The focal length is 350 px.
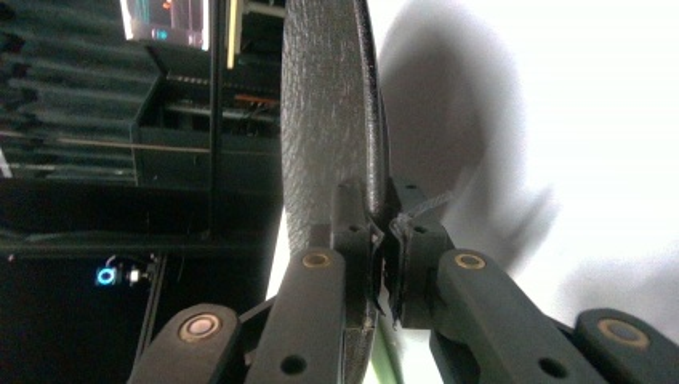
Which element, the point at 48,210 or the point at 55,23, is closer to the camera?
the point at 48,210

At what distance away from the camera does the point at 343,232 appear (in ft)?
0.264

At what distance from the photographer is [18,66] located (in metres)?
1.705

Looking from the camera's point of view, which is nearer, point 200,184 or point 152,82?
point 200,184

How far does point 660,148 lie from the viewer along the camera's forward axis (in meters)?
0.082

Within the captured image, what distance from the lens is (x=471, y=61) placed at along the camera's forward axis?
14.9 centimetres

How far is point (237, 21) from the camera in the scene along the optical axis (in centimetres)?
126.3

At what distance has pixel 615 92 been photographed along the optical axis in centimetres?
9.2

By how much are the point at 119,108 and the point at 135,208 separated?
0.660m

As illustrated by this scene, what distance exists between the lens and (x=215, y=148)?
4.576 feet

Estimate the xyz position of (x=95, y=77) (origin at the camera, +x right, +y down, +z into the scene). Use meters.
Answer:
(-1.247, -0.584, 1.768)

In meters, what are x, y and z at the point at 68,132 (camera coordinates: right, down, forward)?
(-1.447, -0.319, 1.845)

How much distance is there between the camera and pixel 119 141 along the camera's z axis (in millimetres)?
1910

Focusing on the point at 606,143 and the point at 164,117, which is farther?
the point at 164,117

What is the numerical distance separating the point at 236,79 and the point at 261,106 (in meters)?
0.200

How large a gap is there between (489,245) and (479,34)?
3.44 inches

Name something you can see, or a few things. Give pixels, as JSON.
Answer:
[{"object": "plate", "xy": [325, 120]}]

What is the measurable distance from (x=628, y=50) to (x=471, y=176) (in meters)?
0.066
